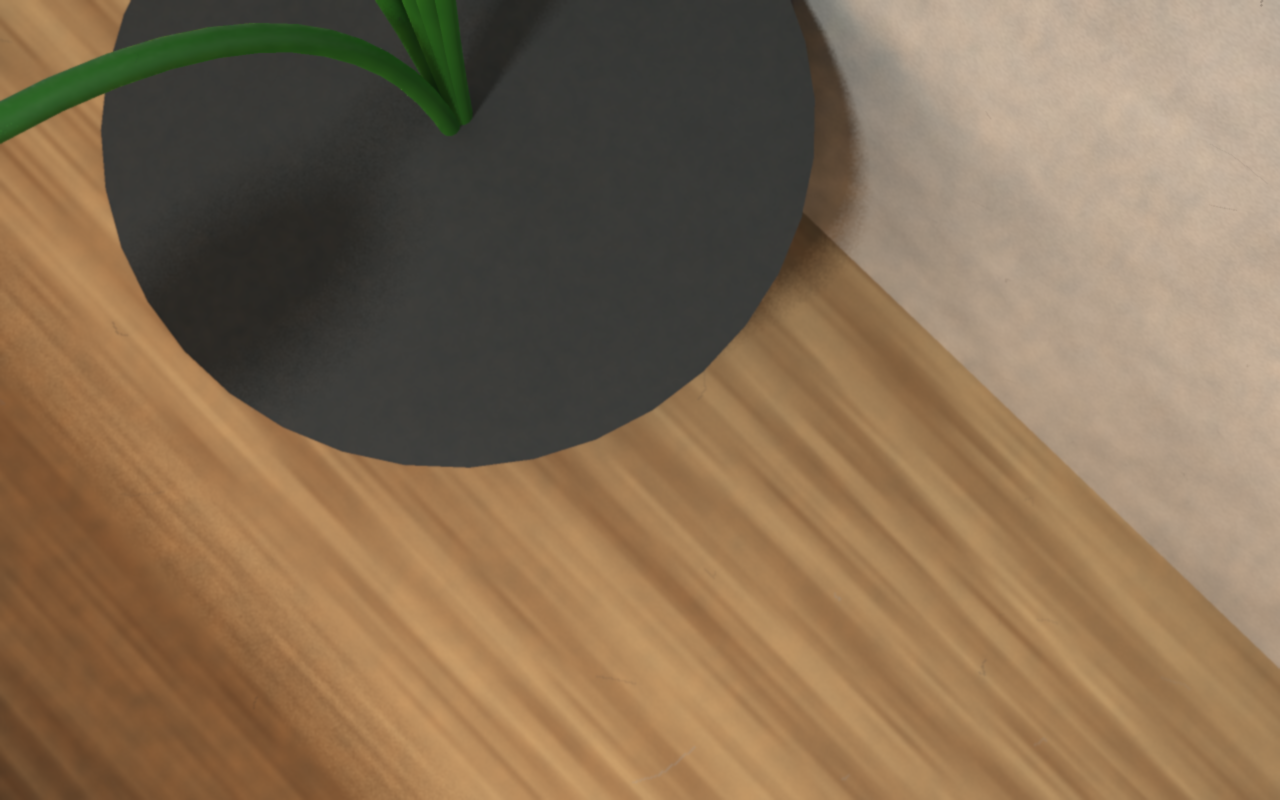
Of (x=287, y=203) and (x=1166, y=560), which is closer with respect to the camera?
(x=287, y=203)

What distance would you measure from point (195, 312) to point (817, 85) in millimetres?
144

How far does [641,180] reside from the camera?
0.986 ft

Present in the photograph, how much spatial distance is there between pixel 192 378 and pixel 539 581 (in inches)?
4.15

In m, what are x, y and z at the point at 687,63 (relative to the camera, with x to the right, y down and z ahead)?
(0.009, -0.064, 0.305)

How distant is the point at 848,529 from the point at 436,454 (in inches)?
6.01

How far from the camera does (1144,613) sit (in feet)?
1.34

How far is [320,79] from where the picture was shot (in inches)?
11.96

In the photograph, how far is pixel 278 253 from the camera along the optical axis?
0.30 m

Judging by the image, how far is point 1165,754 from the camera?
0.40 metres

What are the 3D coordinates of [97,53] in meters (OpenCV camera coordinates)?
(-0.147, -0.094, 0.433)

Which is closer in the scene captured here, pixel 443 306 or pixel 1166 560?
pixel 443 306

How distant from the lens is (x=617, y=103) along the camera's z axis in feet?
0.99

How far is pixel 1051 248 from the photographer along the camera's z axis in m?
0.32

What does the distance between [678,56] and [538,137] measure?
0.03 m

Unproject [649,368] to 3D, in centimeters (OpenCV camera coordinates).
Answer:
(0.2, -0.6, 29.4)

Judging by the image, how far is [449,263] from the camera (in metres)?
0.30

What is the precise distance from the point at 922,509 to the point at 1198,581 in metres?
0.07

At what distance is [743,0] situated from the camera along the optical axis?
0.31 metres

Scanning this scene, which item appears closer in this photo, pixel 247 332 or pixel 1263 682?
pixel 247 332

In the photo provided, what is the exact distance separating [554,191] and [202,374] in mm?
156
